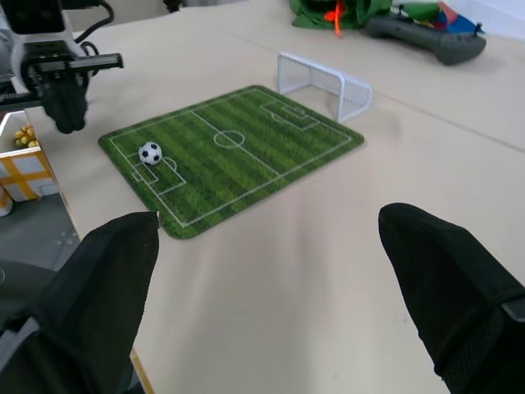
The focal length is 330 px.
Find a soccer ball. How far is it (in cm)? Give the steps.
Location: (150, 153)
Endpoints: (139, 153), (161, 153)
Size in the image = 161 − 139 = 22 px
Physical size ≈ 2.1 cm
Distance from the camera = focal length × physical size ÷ size in the image = 330 × 2.1 ÷ 22 = 31.5 cm
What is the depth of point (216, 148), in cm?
34.7
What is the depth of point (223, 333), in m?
0.197
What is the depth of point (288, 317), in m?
0.204
